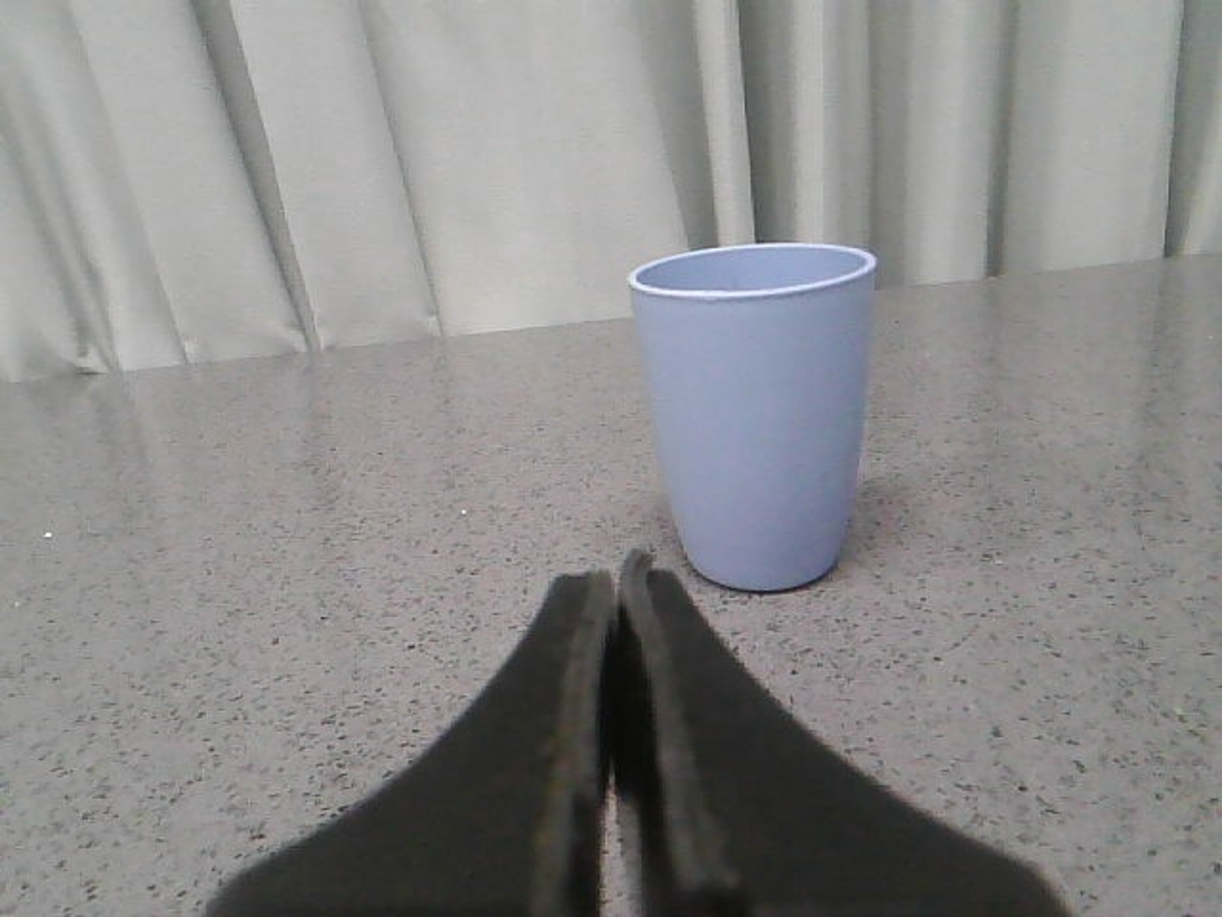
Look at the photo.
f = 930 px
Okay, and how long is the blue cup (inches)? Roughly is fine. In real life, the blue cup is about 5 inches long.
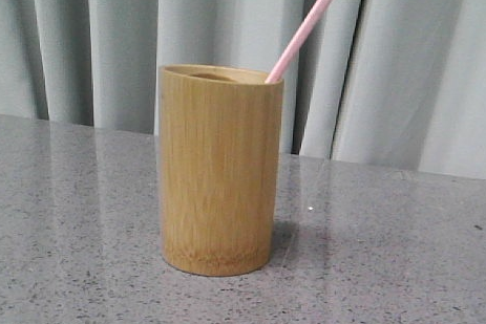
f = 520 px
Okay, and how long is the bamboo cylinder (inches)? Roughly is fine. In real life, the bamboo cylinder is about 6 inches long.
